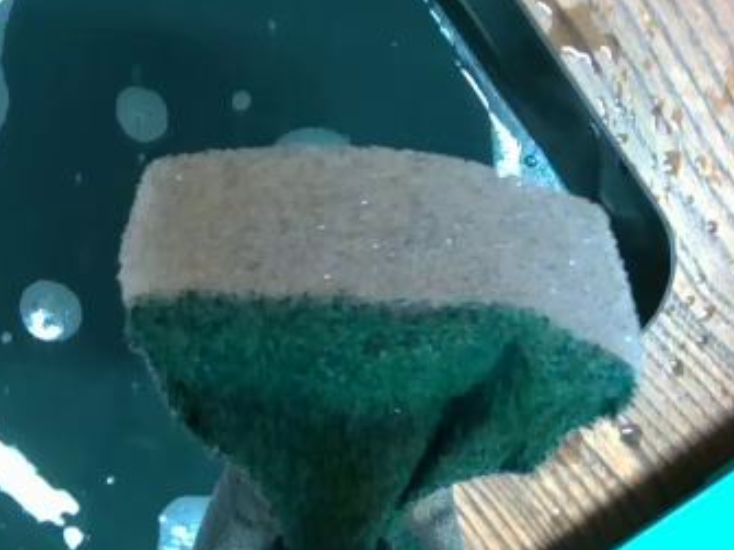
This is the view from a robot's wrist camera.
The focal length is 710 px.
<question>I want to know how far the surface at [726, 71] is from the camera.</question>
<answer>about 22.3 cm</answer>
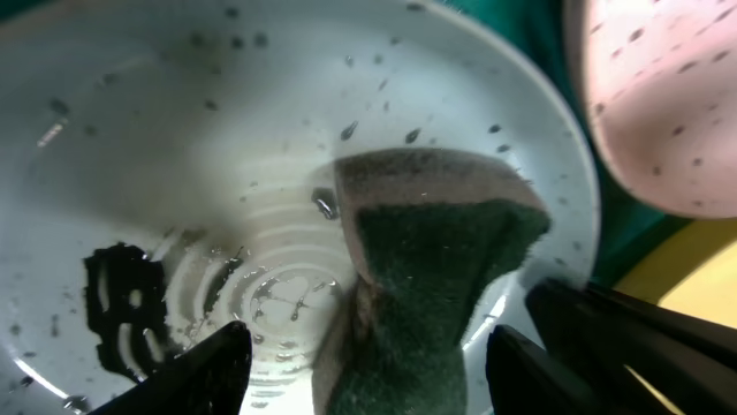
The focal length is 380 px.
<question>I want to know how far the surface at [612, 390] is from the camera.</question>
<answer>about 11.2 cm</answer>
